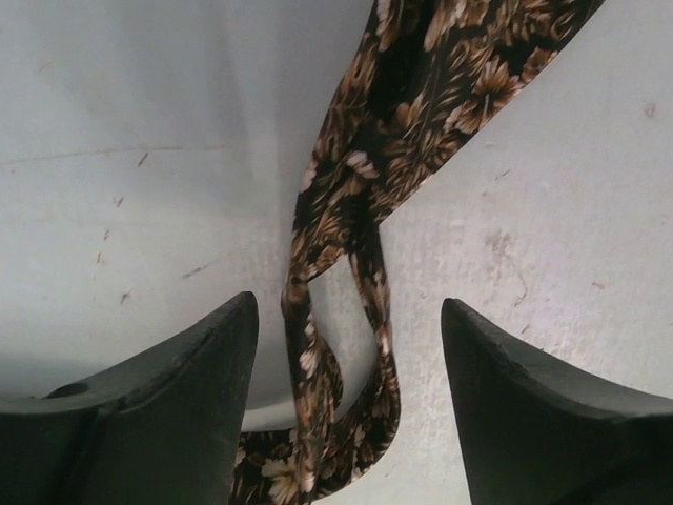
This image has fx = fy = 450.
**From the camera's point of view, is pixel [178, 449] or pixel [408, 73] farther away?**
Pixel [408, 73]

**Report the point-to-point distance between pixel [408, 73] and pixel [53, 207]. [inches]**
5.2 inches

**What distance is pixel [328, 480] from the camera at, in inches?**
8.3 inches

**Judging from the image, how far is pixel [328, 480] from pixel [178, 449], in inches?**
5.8 inches

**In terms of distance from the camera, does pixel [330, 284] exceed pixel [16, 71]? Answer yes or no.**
Yes

